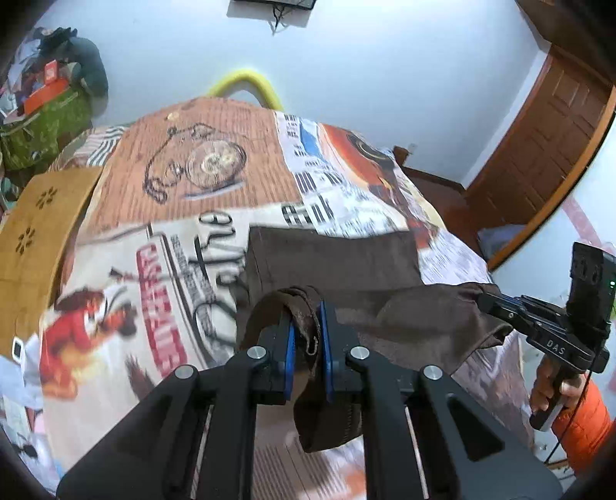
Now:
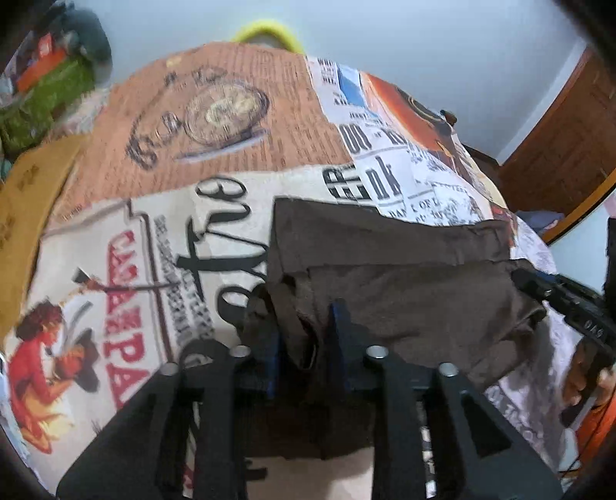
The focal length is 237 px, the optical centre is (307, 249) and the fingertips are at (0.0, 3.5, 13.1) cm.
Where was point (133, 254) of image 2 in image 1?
[156, 258]
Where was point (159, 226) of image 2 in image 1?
[174, 241]
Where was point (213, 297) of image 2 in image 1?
[214, 279]
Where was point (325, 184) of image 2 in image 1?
[282, 215]
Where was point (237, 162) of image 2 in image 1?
[225, 201]
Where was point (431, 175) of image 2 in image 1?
[357, 204]
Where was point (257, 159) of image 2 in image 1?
[239, 199]
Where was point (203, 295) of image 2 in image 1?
[208, 278]
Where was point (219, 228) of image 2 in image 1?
[216, 242]
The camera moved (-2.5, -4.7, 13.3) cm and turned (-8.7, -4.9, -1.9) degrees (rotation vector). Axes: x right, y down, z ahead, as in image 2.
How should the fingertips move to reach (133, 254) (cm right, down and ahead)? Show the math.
In image 1: (156, 258)
Lens distortion: too large to triangulate
Depth by eye ≈ 19.4 cm
Right of the camera ≈ -17.9 cm
Down from the camera ≈ 0.6 cm
Offset = (right, down, depth) - fingertips = (-17.9, 0.6, 19.4) - (0.0, 3.5, 13.1) = (-17.9, -2.9, 6.3) cm
Would closing now pinch that exact spot? no
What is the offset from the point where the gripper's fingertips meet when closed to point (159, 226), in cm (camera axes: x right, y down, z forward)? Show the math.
In image 1: (174, 241)
Lens distortion: large, but it has little effect on this depth
With the camera's turn undone = (174, 241) rotated by (8.7, 4.9, 1.9) degrees = (198, 202)
Disparity in x = 198 - 159 = 39 px
Pixels from centre = 198 - 307 = -109 px
Depth = (focal length · move right - pixels from centre · move ahead) / disparity = (237 · (-2.5) - (-109) · 13.3) / 39 = (-592.5 - (-1449.7)) / 39 = 857.2 / 39 = 22.0 cm
Right of the camera ≈ -16.1 cm
Down from the camera ≈ -2.4 cm
Offset = (right, down, depth) - fingertips = (-16.1, -2.4, 22.0) - (0.0, 3.5, 13.1) = (-16.1, -5.9, 8.9) cm
Would closing now pinch that exact spot? no
